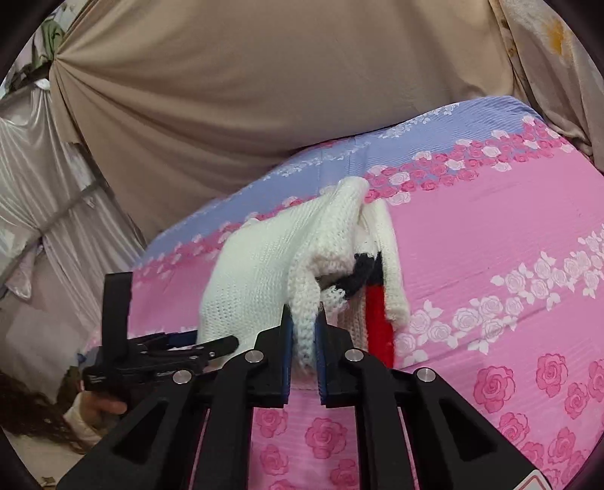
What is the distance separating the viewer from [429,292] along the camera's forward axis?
0.667ft

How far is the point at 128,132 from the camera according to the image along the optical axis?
575 millimetres

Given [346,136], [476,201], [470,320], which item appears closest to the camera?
[470,320]

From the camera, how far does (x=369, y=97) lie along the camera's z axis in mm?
467

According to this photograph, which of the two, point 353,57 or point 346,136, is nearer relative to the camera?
point 353,57

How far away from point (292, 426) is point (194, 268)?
0.443 meters

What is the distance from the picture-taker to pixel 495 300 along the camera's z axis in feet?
0.513

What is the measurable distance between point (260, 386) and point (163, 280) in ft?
1.989

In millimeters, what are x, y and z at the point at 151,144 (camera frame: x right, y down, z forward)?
(-532, -381, 622)

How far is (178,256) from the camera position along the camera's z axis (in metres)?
0.606

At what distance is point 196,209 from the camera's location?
0.818m

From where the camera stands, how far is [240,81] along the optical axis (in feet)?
1.508

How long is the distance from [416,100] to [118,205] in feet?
4.068

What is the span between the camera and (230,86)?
0.471 metres

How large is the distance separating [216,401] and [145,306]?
1.988 ft

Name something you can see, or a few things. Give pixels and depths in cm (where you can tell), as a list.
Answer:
- beige curtain (264,94): 48.9 cm
- sweater (272,264)
- bed cover (491,226): 20.9 cm

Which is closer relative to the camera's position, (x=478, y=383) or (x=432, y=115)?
(x=478, y=383)

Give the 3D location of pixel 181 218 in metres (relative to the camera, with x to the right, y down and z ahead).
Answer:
(-0.496, -0.141, 0.844)
